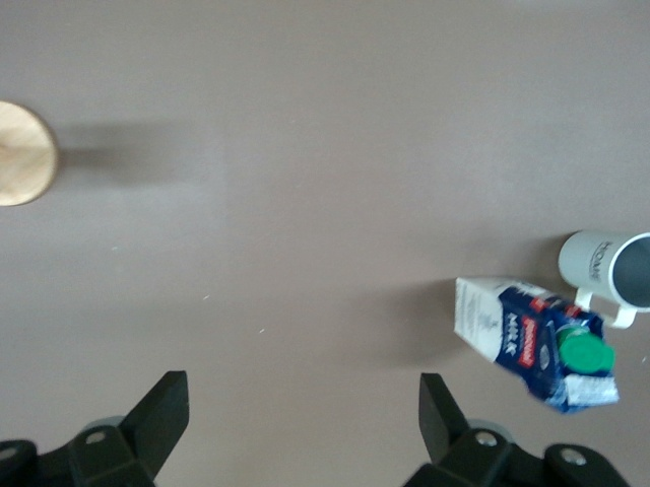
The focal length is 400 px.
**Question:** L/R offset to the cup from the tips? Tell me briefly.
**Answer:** 11.9 inches to the right, more or less.

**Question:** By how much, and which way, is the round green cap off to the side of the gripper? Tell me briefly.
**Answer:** For the round green cap: 8.2 inches to the right.

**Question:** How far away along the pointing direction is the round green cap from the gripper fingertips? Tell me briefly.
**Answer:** 5.3 inches ahead.

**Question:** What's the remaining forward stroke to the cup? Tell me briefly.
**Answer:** 9.8 inches or so.

